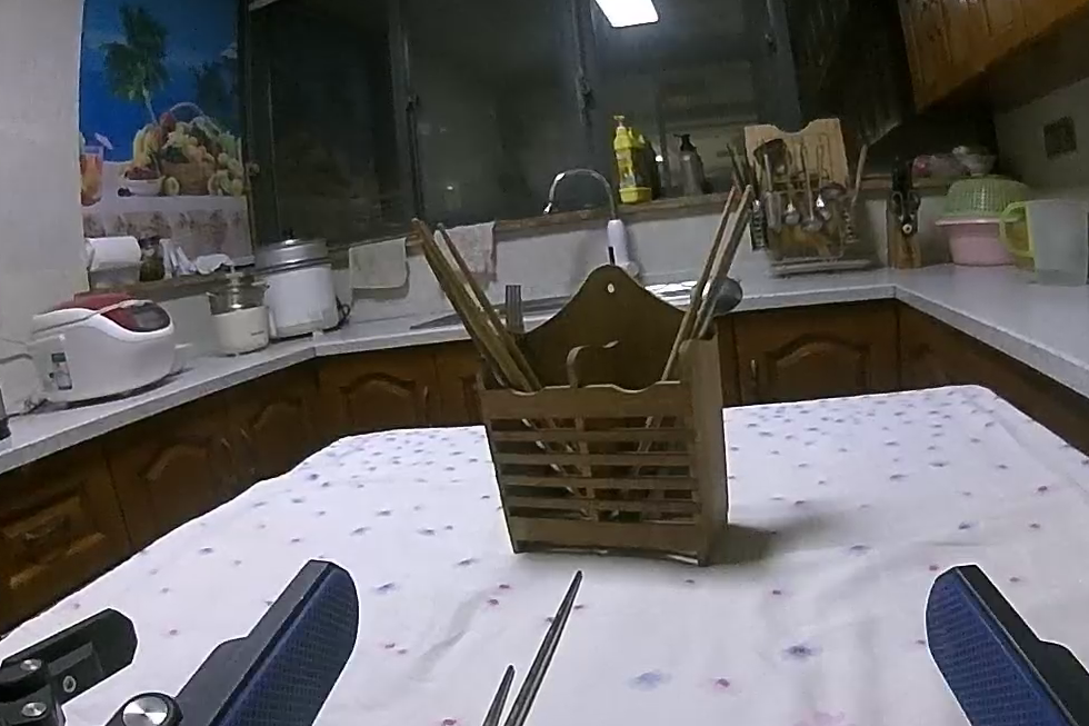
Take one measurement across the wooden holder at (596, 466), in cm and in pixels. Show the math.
Physical size: about 18.5 cm
Edges: (592, 275), (609, 550)
Size in pixels = sqrt((609 - 592)^2 + (550 - 275)^2) = 276 px
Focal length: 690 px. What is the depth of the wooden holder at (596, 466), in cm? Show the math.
Distance from the camera = focal length * physical size / size in pixels = 690 * 18.5 / 276 = 46.2 cm
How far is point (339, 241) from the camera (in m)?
2.216
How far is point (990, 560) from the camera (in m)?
0.342
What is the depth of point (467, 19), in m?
2.132
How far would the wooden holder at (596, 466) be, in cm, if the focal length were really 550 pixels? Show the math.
Distance from the camera = focal length * physical size / size in pixels = 550 * 18.5 / 276 = 36.9 cm
